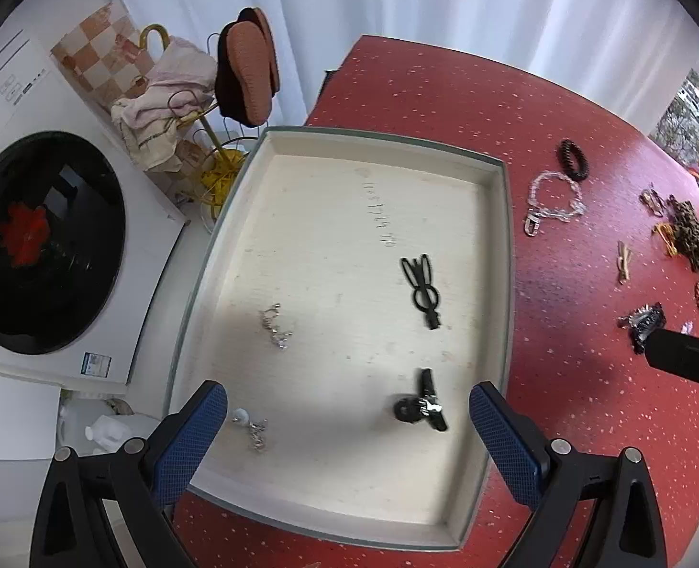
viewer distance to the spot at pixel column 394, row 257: 22 centimetres
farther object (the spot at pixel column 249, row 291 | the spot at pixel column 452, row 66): the spot at pixel column 452, row 66
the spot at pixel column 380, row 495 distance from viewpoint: 16 centimetres
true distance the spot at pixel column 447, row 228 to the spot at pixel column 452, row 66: 29 centimetres
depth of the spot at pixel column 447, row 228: 22 centimetres
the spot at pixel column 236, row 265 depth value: 22 centimetres
